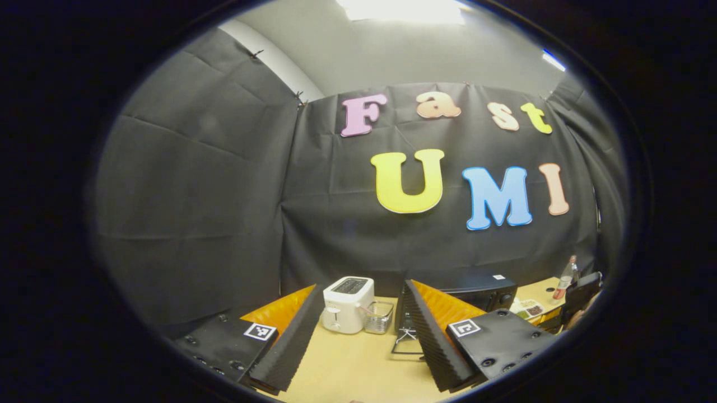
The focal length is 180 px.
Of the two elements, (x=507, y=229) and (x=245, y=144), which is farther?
(x=245, y=144)

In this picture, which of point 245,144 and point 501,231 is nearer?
point 501,231

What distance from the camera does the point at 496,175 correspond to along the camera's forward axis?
663 millimetres

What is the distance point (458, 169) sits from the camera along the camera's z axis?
737 mm

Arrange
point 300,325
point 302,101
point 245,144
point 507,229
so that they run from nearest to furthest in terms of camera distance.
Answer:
point 300,325
point 507,229
point 245,144
point 302,101

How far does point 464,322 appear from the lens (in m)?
0.061

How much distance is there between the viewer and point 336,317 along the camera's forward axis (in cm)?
43.1

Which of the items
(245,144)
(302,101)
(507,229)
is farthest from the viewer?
(302,101)

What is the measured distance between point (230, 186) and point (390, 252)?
2.595ft

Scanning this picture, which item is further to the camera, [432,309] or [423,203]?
[423,203]

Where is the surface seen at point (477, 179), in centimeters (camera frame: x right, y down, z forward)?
(54.9, -13.0, 69.2)

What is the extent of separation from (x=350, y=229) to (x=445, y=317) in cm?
75.4

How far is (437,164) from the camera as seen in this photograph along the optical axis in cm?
76.9

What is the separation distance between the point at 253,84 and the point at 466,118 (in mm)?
1317

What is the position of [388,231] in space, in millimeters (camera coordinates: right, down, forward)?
(130, 137, 773)

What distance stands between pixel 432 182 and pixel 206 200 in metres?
0.969

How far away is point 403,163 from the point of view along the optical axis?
839 millimetres

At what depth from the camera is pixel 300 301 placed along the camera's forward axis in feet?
0.363

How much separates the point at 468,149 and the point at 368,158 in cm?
52.4

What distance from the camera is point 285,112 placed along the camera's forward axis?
3.464ft

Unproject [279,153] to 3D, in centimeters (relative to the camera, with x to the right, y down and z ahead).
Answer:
(-48.2, -35.1, 96.9)

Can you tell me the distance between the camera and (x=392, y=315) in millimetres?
528

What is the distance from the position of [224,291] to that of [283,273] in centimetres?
40.3
